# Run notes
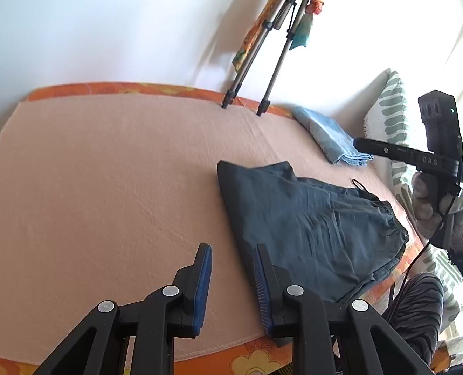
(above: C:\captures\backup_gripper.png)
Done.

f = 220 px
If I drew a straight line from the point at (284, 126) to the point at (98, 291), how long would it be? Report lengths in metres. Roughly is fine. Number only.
0.57
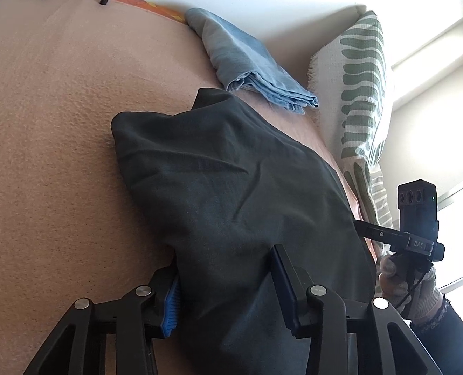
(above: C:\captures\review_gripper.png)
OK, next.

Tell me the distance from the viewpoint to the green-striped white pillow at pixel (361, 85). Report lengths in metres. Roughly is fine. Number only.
0.46
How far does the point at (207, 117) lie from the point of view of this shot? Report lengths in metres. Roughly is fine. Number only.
0.14
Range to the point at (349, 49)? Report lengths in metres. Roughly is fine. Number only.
0.45
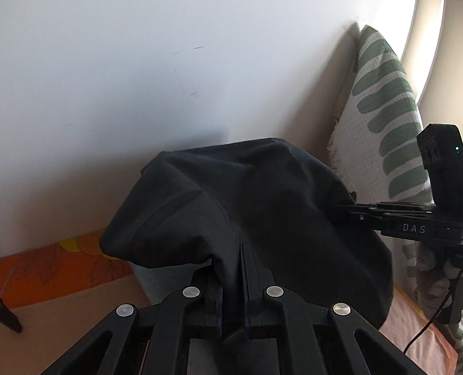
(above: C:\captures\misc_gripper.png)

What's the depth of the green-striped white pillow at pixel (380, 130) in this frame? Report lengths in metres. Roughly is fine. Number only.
0.31
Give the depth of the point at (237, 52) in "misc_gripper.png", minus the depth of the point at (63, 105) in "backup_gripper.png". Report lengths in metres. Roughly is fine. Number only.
-0.11
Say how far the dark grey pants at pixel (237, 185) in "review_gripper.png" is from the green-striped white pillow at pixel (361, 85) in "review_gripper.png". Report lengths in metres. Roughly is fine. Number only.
0.56
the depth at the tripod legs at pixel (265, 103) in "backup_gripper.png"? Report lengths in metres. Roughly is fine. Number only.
0.53
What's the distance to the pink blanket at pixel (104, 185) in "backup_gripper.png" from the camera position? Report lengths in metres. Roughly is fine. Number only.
0.25
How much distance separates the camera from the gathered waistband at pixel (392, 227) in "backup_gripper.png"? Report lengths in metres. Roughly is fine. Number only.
0.38
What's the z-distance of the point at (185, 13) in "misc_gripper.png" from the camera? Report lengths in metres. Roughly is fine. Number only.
0.15
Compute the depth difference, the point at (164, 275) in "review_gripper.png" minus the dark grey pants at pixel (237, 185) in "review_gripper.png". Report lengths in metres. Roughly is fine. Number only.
-0.04
